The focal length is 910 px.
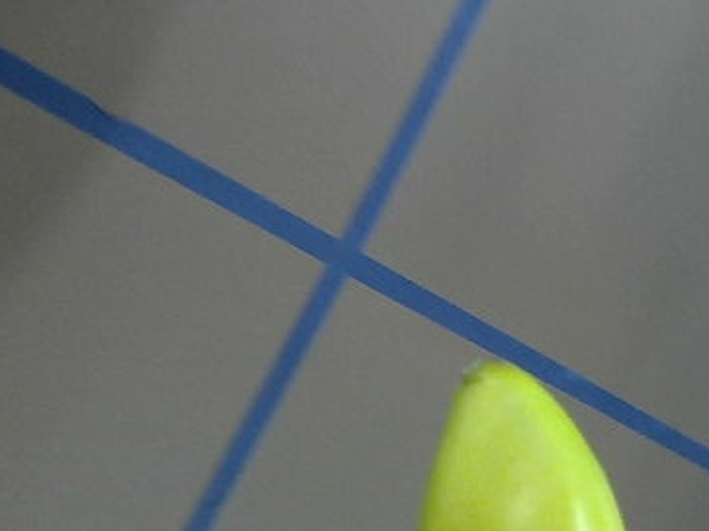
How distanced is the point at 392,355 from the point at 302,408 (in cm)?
4.3

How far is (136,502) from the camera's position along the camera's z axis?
14.18 inches

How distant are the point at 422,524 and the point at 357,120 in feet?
0.71

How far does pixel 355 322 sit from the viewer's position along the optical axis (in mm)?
379

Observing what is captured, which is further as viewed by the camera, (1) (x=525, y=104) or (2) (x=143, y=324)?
(1) (x=525, y=104)

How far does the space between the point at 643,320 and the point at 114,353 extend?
247 millimetres

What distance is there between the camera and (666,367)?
450 mm

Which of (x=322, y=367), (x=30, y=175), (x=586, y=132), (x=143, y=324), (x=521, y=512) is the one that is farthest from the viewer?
(x=586, y=132)

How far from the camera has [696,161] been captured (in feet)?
1.41

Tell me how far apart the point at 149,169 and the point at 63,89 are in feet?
0.13

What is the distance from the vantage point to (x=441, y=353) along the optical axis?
39.8 cm

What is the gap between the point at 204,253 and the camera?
0.35 meters

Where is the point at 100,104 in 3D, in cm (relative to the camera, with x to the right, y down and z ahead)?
(-8.7, -5.6, 32.6)

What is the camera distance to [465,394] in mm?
179

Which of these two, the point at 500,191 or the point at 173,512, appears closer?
the point at 173,512

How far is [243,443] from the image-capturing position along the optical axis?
1.219 feet

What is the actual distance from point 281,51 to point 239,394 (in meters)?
0.13

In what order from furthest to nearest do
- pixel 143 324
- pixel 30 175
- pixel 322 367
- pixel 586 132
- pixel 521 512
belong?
pixel 586 132, pixel 322 367, pixel 143 324, pixel 30 175, pixel 521 512

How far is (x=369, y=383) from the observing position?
0.39 meters

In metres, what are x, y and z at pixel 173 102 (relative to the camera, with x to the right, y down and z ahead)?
(-0.064, -0.058, 0.334)

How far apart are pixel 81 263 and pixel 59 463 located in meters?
0.07

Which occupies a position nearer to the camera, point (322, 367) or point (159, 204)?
point (159, 204)

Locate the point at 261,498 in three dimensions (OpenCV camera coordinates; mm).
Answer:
(-37, 94, 379)
